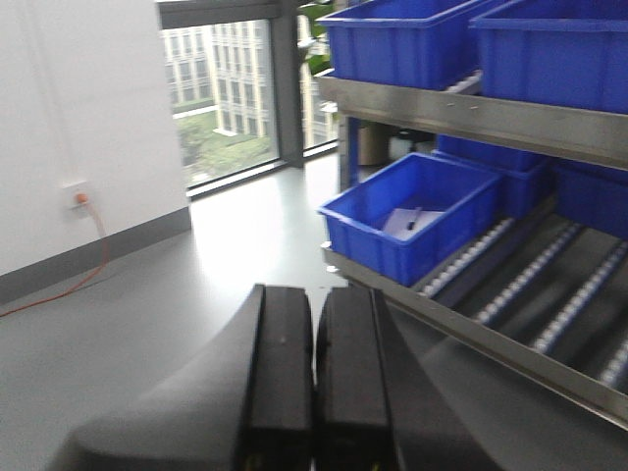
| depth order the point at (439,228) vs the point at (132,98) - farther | the point at (132,98) |
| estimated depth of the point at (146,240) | 199 centimetres |
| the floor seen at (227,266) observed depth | 194 centimetres |
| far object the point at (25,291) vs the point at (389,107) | the point at (25,291) |
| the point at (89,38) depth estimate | 169 centimetres |
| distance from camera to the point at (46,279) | 180 centimetres |
